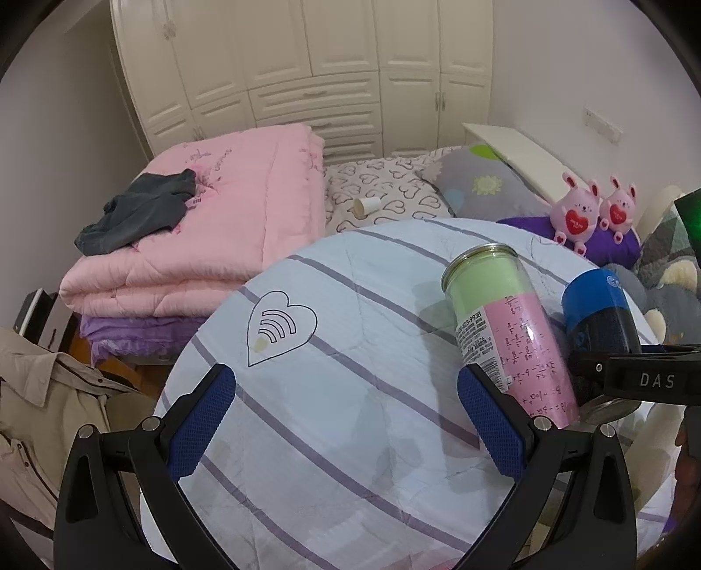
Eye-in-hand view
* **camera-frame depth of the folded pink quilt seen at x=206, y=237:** 23 inches
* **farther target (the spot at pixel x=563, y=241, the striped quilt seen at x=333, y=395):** the spot at pixel x=563, y=241
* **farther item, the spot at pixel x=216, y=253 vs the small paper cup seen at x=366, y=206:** the small paper cup seen at x=366, y=206
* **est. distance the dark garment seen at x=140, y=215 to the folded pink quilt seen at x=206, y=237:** 10 inches
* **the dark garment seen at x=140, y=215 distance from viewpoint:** 23 inches
